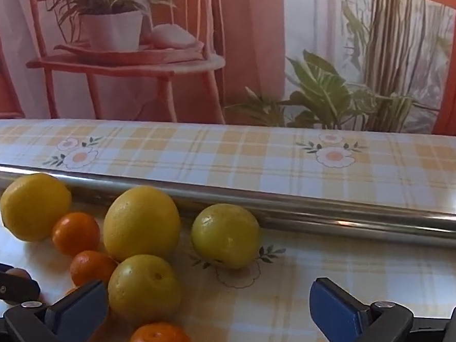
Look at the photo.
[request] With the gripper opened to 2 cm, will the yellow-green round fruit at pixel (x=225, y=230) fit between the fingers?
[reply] nope
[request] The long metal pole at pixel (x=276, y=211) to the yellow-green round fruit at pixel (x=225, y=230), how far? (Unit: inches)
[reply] around 2.0 in
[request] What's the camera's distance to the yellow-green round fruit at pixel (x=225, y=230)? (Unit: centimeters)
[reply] around 25.0 cm
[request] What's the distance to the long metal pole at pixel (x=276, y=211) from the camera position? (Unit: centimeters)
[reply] around 28.0 cm
